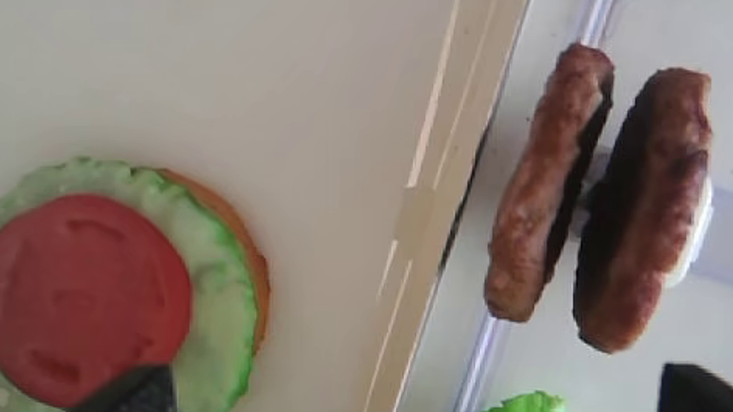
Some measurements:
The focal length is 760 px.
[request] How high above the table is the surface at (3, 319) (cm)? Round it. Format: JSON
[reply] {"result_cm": 4}
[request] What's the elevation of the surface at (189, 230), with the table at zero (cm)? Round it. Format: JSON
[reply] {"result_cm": 3}
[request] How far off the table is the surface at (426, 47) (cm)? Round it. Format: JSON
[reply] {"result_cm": 0}
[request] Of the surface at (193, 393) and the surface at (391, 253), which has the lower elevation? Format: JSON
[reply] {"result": "surface at (391, 253)"}
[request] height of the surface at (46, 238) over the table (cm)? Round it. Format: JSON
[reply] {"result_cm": 4}
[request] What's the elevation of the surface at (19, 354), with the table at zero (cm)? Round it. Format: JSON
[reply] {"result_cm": 4}
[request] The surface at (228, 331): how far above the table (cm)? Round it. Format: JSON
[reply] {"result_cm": 3}
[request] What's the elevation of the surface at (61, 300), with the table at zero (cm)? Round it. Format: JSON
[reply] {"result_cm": 4}
